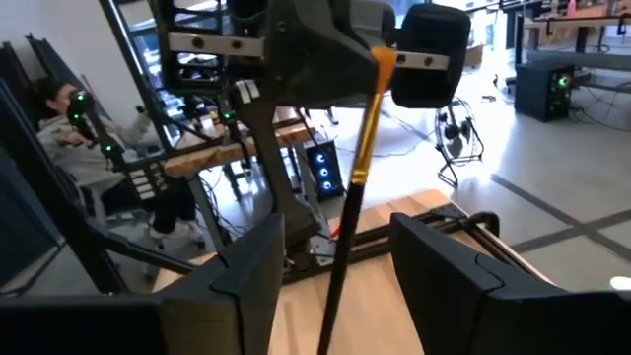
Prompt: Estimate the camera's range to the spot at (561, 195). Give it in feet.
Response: About 6.7 ft.

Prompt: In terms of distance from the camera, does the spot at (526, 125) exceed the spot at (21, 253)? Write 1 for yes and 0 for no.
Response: 1

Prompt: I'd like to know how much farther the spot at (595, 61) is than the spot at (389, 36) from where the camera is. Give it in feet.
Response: About 8.2 ft.

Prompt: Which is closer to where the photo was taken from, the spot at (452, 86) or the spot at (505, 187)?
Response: The spot at (452, 86).

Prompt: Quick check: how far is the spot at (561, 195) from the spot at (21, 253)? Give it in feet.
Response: About 13.3 ft.

